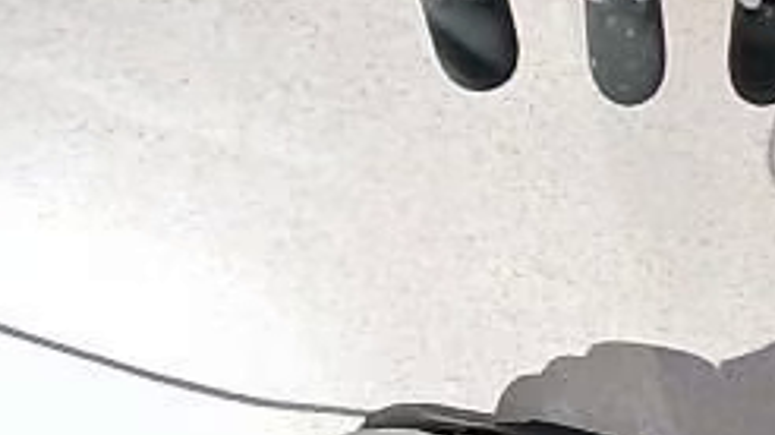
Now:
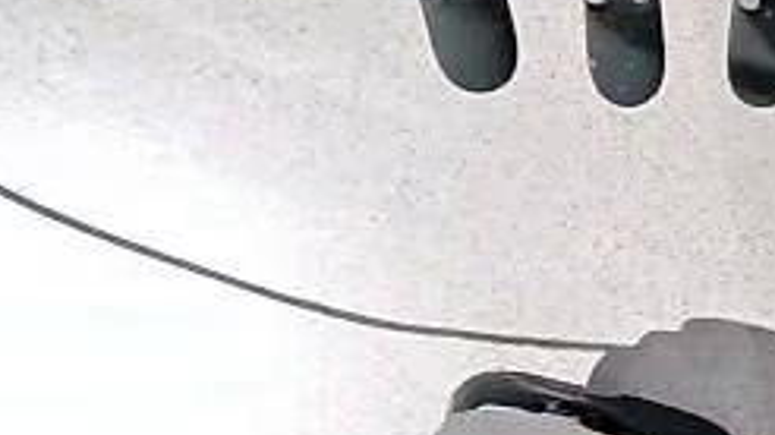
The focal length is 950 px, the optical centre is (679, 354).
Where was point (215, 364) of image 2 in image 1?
[112, 418]
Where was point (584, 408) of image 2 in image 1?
[491, 433]
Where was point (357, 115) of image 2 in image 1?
[245, 162]
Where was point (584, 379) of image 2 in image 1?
[492, 408]
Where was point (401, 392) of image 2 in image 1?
[306, 433]
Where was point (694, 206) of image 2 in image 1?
[589, 232]
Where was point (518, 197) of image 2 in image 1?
[413, 233]
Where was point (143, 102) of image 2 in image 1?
[25, 162]
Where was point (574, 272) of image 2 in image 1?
[474, 303]
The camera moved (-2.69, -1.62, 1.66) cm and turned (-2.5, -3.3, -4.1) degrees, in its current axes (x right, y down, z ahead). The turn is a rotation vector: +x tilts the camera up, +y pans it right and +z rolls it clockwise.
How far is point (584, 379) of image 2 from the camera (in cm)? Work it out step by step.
Match in image 1: (492, 408)
Lens distortion: small
Corrected for the turn = (492, 408) rotated by (2.5, 3.3, 4.1) degrees = (547, 355)
Disparity in x = 547 - 584 = -37 px
Pixels from centre = 547 - 679 = -132 px
Depth = (focal length × move right - pixels from centre × move ahead) / disparity = (950 × (-2.69) - (-132) × 1.66) / (-37) = (-2555.5 - (-219.12)) / (-37) = -2336.38 / (-37) = 63.1 cm
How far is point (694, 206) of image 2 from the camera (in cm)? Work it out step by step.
Match in image 1: (589, 232)
Lens distortion: small
Corrected for the turn = (589, 232) rotated by (2.5, 3.3, 4.1) degrees = (654, 186)
Disparity in x = 654 - 694 = -40 px
Pixels from centre = 654 - 679 = -25 px
Depth = (focal length × move right - pixels from centre × move ahead) / disparity = (950 × (-2.69) - (-25) × 1.66) / (-40) = (-2555.5 - (-41.5)) / (-40) = -2514 / (-40) = 62.9 cm
